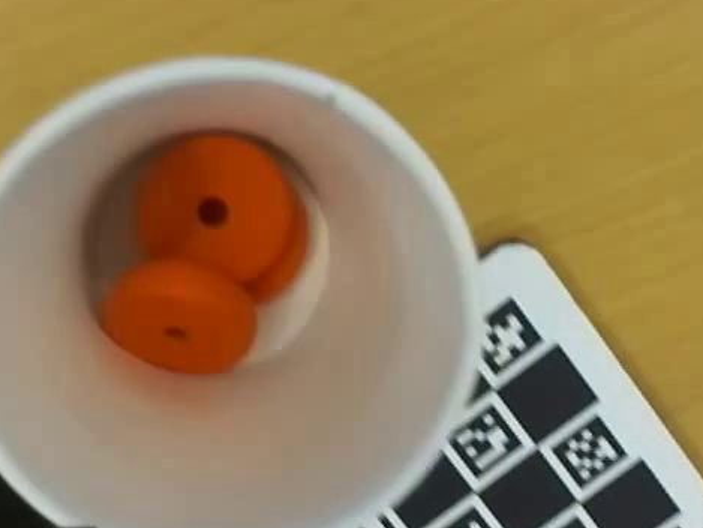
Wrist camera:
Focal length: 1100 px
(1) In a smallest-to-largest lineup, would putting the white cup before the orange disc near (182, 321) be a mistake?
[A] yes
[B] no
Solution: A
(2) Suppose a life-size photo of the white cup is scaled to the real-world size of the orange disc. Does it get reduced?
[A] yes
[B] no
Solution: A
